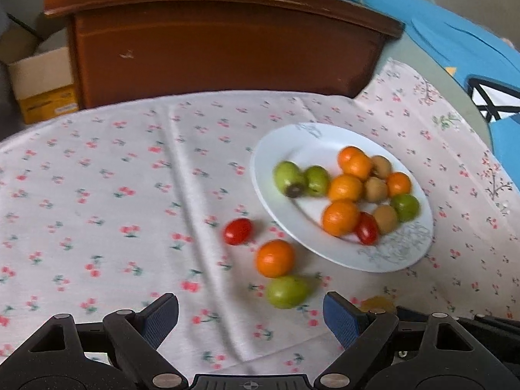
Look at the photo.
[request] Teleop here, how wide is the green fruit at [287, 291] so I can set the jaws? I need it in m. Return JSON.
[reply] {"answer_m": 0.023}
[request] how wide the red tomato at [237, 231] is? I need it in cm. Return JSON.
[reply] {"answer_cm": 2.5}
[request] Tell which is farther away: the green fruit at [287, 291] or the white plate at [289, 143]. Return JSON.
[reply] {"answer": "white plate"}
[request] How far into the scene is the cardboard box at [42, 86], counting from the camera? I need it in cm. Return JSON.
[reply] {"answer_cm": 33.2}
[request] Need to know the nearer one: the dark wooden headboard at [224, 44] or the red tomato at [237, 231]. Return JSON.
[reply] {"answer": "red tomato"}
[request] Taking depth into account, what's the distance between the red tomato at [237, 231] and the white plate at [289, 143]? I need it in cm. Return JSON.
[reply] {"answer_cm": 13.9}
